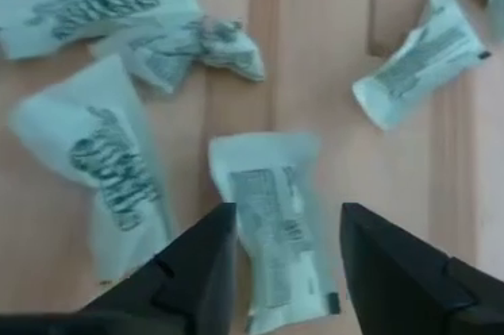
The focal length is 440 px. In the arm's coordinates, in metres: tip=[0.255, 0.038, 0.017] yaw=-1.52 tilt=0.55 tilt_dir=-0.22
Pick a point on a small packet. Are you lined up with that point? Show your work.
Small packet: at (264, 162)
Going straight down, the gripper lands at: (275, 227)
Error right in the image ≈ -0.003 m
Error up in the image ≈ 0.020 m
Image right, in the arm's axes = (cos(yaw), sin(yaw)) = (cos(-1.52), sin(-1.52)) = (0.051, -0.999)
Image up, in the arm's axes = (-sin(yaw), cos(yaw)) = (0.999, 0.051)
Move = error right · image right + error up · image up = -0.003 · (0.051, -0.999) + 0.020 · (0.999, 0.051) = (0.020, 0.004) m
New position = tip + move = (0.255, 0.038) + (0.020, 0.004) = (0.275, 0.042) m
Distance to move = √(0.020² + 0.004²) = 0.02040 m
Lined up (within 0.02 m)? 0.02040 ≥ 0.02, so no
